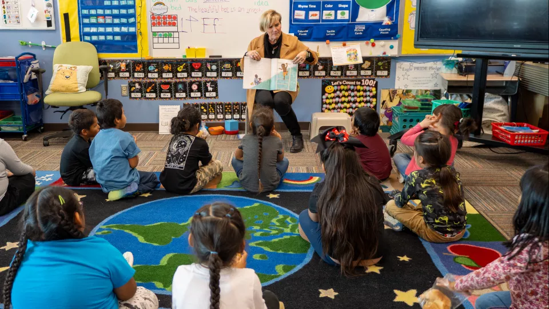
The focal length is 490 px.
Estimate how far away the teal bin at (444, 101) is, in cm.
469.1
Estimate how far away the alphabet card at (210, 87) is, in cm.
531.6
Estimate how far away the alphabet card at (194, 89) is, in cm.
532.0
